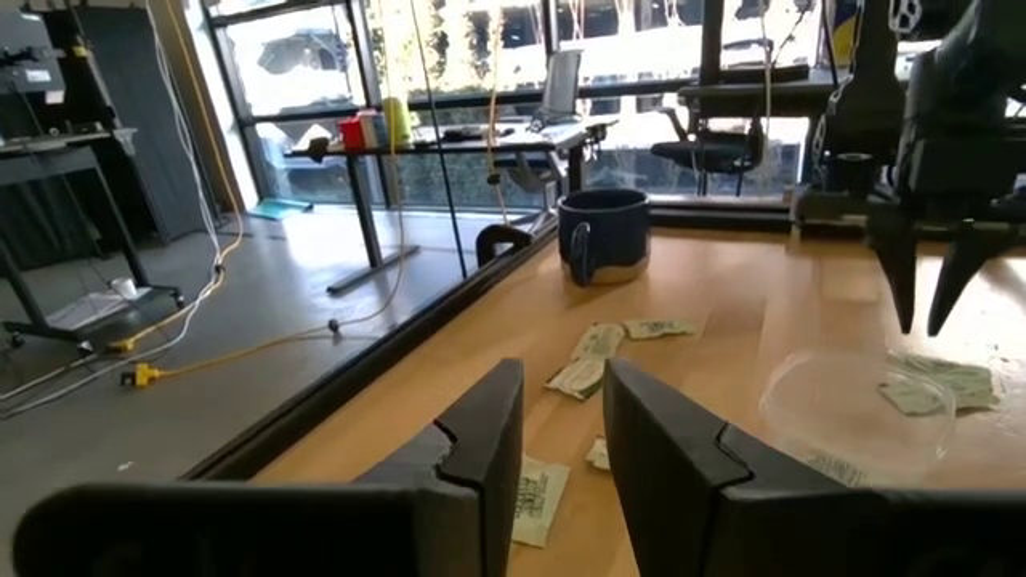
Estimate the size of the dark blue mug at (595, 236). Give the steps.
Physical span ≈ 10.4 cm
Edge pixels: (559, 239), (650, 234)
Span in the image = √((650 − 559)² + (239 − 234)²) = 91 px
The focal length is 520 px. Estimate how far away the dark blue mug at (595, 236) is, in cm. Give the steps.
Distance = focal length × physical span ÷ span in the image = 520 × 10.4 ÷ 91 = 59.4 cm
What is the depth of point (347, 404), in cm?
41.8
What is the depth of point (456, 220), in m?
3.343
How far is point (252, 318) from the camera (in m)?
2.801
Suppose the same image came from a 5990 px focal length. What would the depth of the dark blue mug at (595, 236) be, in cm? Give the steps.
Distance = focal length × physical span ÷ span in the image = 5990 × 10.4 ÷ 91 = 684.6 cm
